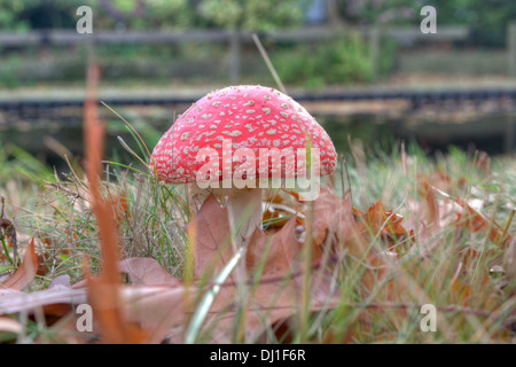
1. depth of the red mushroom cap
Maybe 21.1 in.
2. Which one's nearer, the point at 443,304 or the point at 273,109?
That would be the point at 443,304.
3. How much distance separates the camera from the dry brown leaf at 271,286?
18.6 in or so.
4. How far away does the point at 440,276 sit from the point where this was shot?
It's 18.8 in away.
5. Range to the point at 463,302?
About 18.3 in.
6. Report the point-to-point distance between the dry brown leaf at 271,286 and the red mushroom cap at 242,131.
My estimate is 4.5 in.
7. If I drew a straight line from the point at 463,302 to the point at 443,304, how long would it be?
Around 0.6 in.
